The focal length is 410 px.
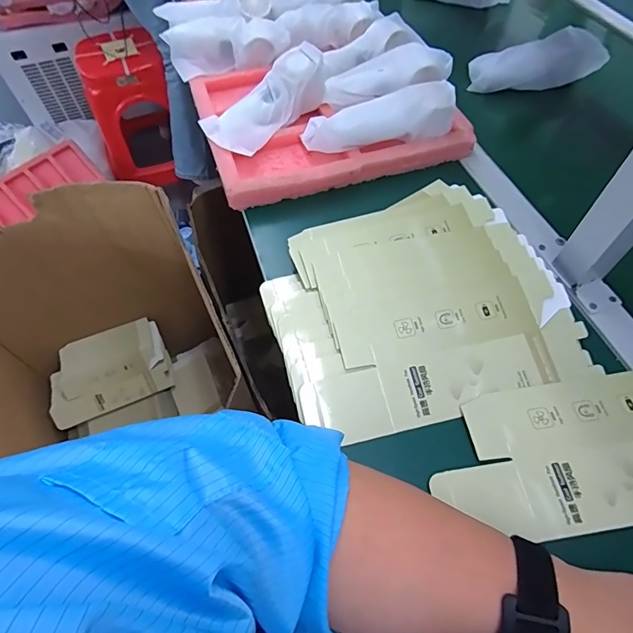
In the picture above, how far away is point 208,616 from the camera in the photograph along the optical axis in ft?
0.56

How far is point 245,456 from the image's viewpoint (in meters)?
0.27

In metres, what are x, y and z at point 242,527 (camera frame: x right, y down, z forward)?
(-0.040, 0.115, 0.224)

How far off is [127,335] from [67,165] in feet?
2.26

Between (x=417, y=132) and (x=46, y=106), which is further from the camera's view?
(x=46, y=106)

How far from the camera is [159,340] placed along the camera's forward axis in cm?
105.1

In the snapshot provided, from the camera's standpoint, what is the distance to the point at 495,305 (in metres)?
0.40

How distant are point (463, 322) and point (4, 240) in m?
0.83

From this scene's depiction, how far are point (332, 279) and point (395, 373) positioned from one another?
4.45 inches

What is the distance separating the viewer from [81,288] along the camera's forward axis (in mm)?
929

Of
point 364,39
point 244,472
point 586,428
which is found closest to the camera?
point 244,472

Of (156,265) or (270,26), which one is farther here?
(156,265)

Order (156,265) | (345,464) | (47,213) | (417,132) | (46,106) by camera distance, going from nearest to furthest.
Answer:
1. (345,464)
2. (417,132)
3. (47,213)
4. (156,265)
5. (46,106)

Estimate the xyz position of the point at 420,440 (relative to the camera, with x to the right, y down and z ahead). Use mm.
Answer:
(89, 107, 351)

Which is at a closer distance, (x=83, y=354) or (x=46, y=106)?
(x=83, y=354)

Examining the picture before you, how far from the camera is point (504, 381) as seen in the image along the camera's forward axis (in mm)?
377

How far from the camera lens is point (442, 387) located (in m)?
0.37

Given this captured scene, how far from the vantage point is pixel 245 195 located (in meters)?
0.49

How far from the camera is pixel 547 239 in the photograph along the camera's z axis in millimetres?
475

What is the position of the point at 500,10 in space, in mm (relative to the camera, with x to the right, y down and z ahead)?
(363, -605, 810)

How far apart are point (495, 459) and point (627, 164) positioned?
0.27m

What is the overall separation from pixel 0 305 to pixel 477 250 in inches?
36.16

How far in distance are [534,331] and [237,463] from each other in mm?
303
